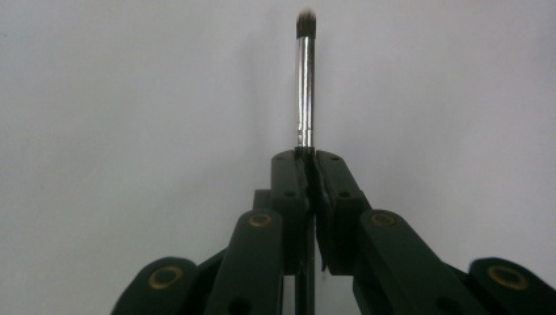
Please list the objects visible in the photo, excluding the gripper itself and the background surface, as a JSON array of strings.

["brush"]

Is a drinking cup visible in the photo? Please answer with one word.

No

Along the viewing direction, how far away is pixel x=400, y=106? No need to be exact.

0.15 m

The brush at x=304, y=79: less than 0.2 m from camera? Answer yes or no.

yes

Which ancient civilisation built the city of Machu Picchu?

The Inca civilisation

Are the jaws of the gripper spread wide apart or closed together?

Closed together

